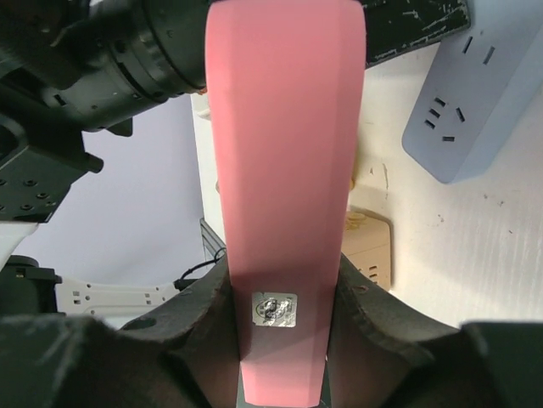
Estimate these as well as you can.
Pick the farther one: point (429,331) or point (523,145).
point (523,145)

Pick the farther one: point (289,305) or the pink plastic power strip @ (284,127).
point (289,305)

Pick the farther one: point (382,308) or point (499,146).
point (499,146)

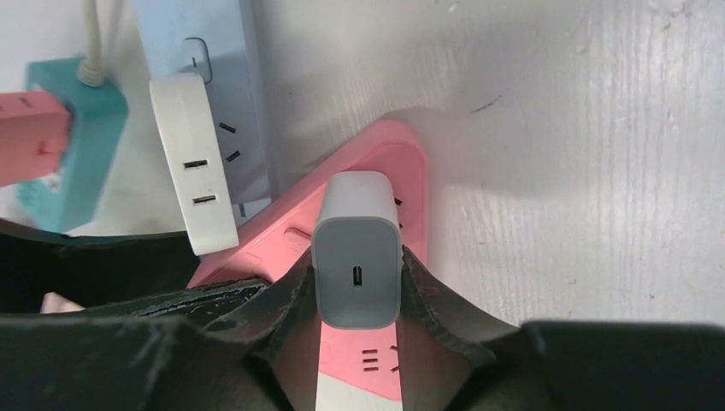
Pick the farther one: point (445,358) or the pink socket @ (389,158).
the pink socket @ (389,158)

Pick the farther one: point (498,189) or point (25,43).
point (25,43)

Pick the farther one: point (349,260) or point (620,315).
point (620,315)

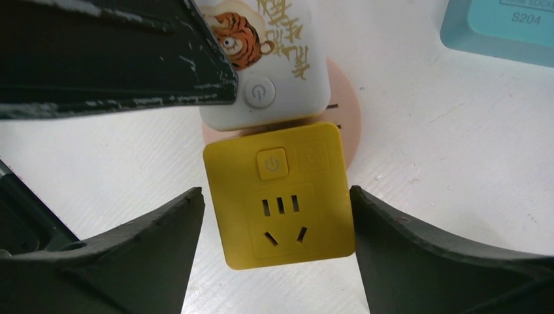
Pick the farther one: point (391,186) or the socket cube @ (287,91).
point (391,186)

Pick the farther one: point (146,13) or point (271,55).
point (271,55)

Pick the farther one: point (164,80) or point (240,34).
point (240,34)

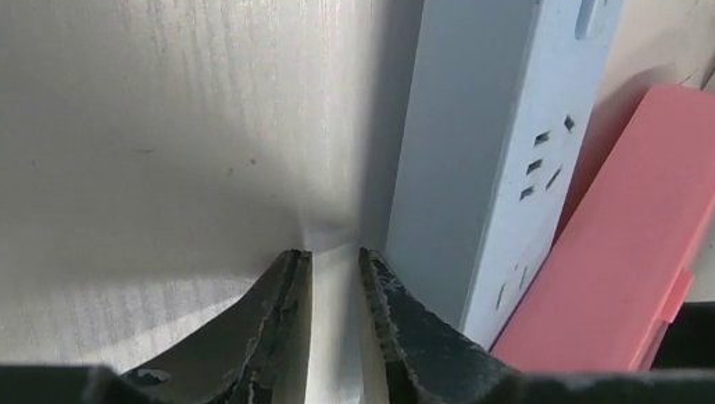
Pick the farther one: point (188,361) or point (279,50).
point (279,50)

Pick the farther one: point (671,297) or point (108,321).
point (671,297)

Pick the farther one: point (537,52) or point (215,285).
point (215,285)

